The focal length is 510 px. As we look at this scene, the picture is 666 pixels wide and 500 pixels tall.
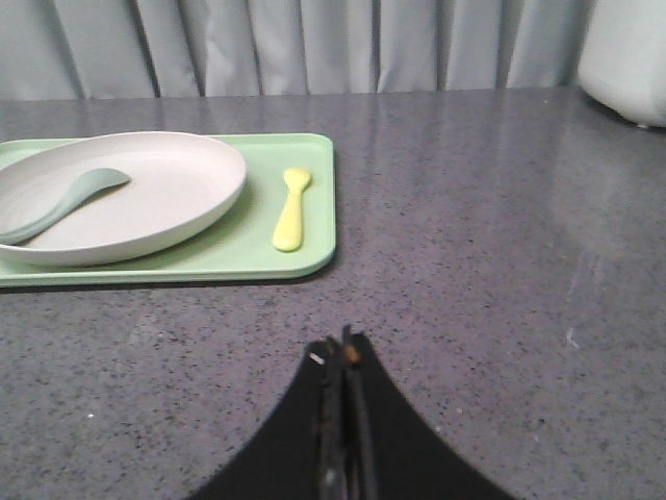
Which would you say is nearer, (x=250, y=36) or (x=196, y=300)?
(x=196, y=300)

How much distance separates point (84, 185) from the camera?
461 mm

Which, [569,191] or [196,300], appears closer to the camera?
[196,300]

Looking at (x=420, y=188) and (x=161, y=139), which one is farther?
(x=161, y=139)

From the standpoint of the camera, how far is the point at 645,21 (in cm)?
53.8

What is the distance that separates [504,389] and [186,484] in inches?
6.57

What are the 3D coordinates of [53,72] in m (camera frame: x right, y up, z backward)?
(-0.397, 0.238, -0.744)

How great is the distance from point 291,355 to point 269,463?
0.237m

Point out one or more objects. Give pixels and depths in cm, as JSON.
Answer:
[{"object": "muted green-grey spoon-like utensil", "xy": [61, 202], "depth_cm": 44.8}, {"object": "tray", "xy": [311, 198], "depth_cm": 46.8}]

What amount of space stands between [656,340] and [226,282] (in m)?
0.274

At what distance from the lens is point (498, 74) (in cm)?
75.3

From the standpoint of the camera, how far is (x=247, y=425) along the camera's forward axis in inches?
10.30

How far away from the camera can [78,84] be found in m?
0.755

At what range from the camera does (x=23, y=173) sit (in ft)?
1.568

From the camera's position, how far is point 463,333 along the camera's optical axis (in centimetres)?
31.4

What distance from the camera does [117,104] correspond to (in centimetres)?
73.3

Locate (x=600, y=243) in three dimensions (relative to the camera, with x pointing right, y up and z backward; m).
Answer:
(0.207, -0.004, -0.395)

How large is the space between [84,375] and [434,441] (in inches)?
10.76
